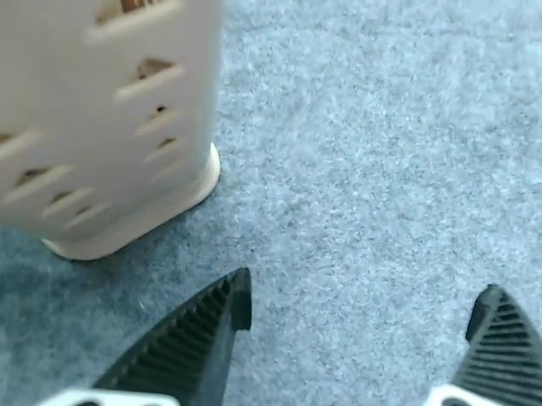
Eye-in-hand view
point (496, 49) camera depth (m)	0.204
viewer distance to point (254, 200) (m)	0.162
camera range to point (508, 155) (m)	0.189
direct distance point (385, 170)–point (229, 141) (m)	0.072
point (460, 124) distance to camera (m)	0.189
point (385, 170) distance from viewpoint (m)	0.176
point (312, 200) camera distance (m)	0.167
